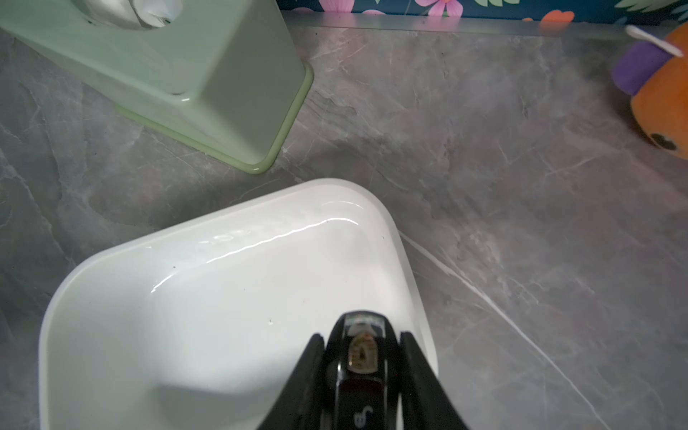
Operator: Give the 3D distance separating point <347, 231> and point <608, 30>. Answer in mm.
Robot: That's roughly 338 mm.
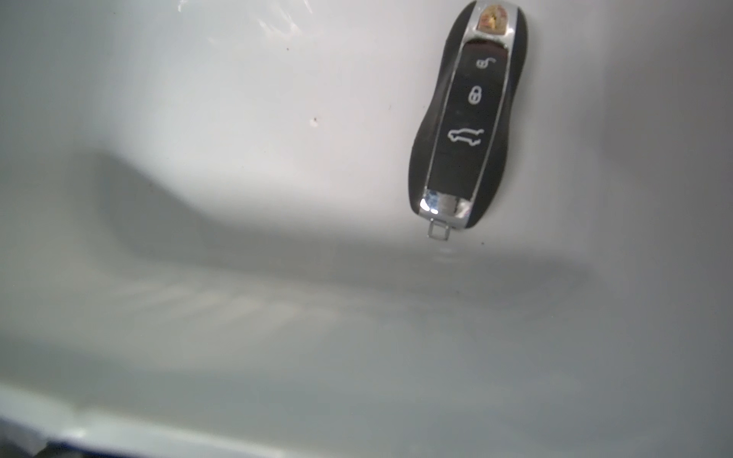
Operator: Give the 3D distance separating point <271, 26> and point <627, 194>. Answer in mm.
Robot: That's roughly 158 mm.
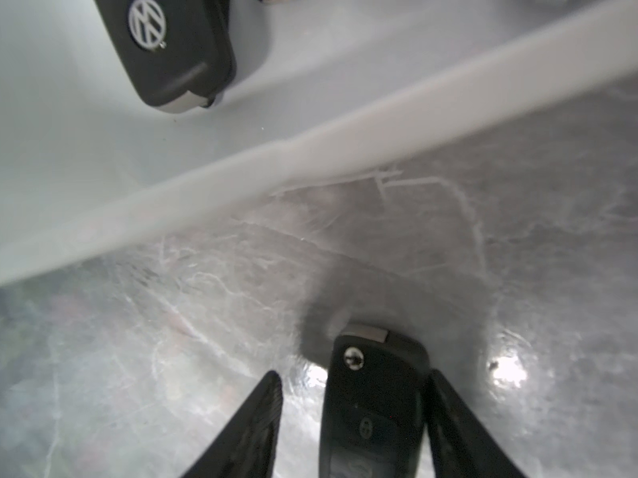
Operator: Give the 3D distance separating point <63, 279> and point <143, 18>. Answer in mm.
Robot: That's roughly 128 mm.
